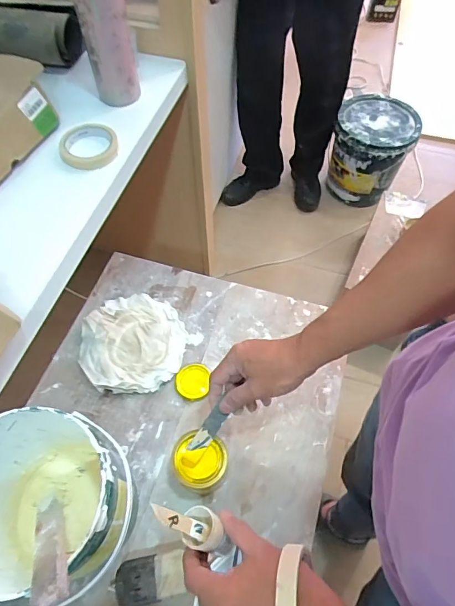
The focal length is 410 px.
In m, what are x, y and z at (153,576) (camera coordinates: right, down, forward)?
(-0.093, 0.344, 0.513)

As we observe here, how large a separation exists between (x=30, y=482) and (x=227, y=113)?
1.297 m

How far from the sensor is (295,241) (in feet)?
5.436

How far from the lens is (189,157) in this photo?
1.092 meters

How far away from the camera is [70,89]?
2.577 feet

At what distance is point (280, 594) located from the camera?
36.3 centimetres

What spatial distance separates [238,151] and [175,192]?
591 millimetres

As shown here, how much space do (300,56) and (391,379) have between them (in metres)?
1.230

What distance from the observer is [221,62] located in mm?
1156

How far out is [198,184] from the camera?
1.187 m

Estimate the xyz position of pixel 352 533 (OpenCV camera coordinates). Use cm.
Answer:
(31.5, 58.1, 102.6)

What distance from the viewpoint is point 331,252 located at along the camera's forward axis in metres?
1.634

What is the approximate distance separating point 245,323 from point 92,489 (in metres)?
0.354

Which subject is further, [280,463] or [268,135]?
[268,135]

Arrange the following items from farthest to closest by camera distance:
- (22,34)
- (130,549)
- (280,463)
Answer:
1. (22,34)
2. (280,463)
3. (130,549)

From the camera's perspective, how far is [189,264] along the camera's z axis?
1464mm

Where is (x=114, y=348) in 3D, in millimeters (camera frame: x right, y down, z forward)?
(-188, 76, 683)

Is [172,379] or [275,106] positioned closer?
[172,379]

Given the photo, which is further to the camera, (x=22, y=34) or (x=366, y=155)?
(x=366, y=155)

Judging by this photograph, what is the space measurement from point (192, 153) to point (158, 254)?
0.434 m

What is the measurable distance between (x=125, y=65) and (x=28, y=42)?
0.685ft

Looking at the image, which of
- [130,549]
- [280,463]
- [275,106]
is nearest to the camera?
[130,549]

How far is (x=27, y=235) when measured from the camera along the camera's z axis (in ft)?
2.286
